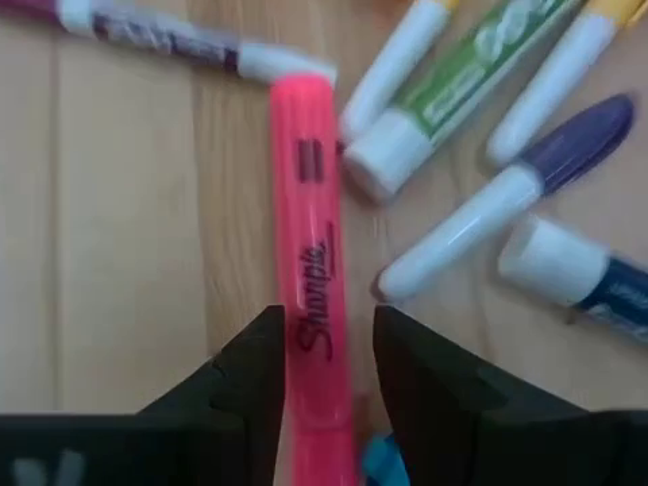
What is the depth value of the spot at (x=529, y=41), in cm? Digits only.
12.4
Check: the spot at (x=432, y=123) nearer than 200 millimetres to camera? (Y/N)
Y
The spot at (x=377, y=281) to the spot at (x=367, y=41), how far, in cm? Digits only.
7.6
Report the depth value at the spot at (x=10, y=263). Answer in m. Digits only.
0.124
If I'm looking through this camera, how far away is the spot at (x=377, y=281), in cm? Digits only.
12.7
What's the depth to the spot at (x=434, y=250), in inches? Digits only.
4.7
